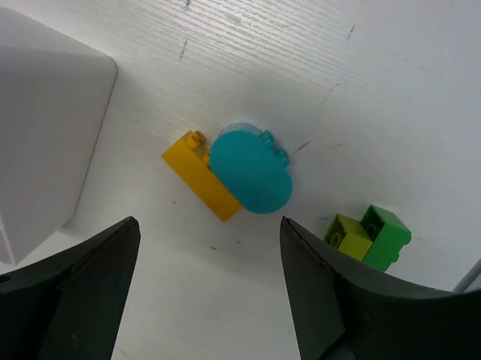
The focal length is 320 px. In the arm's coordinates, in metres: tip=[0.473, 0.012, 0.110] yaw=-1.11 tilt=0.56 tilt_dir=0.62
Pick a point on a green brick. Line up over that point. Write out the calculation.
Green brick: at (388, 233)
Spot straight below the gripper: (223, 182)
Gap right in the image ≈ 0.111 m
Gap up in the image ≈ -0.033 m
Image right, in the arm's axes = (cos(yaw), sin(yaw)) = (cos(-1.11), sin(-1.11)) = (0.445, -0.896)
Image up, in the arm's axes = (-sin(yaw), cos(yaw)) = (0.896, 0.445)
Move = gap right · image right + gap up · image up = 0.111 · (0.445, -0.896) + (-0.033) · (0.896, 0.445) = (0.020, -0.114) m
Target = tip + move = (0.473, 0.012) + (0.020, -0.114) = (0.493, -0.102) m
Distance to move = √(0.020² + (-0.114)²) = 0.116 m
Lined up before moving (within 0.02 m)? 0.116 ≥ 0.02, so no
